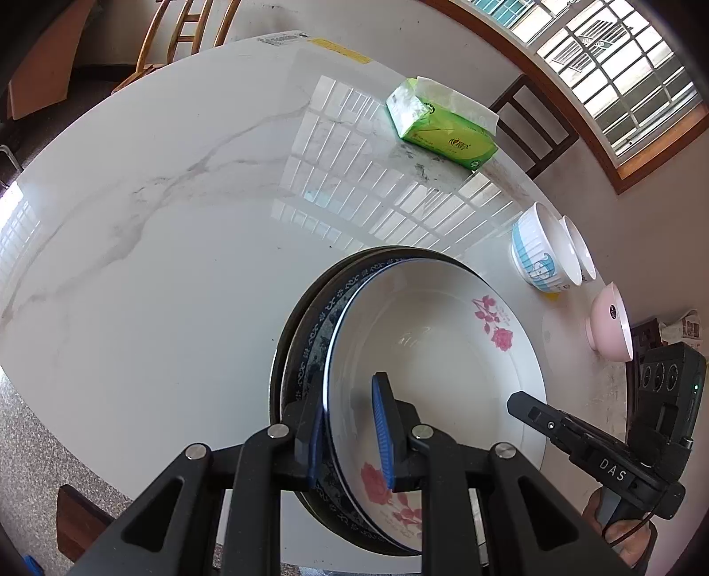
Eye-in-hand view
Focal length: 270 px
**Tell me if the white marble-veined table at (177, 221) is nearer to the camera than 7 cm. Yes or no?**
No.

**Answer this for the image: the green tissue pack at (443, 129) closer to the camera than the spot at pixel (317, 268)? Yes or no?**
No.

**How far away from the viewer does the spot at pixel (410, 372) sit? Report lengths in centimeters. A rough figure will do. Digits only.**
15

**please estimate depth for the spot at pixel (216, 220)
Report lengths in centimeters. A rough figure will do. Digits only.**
15

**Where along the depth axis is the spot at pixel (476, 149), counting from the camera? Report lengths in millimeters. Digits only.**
279

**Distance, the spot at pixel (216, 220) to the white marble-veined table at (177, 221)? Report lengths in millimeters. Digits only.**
27

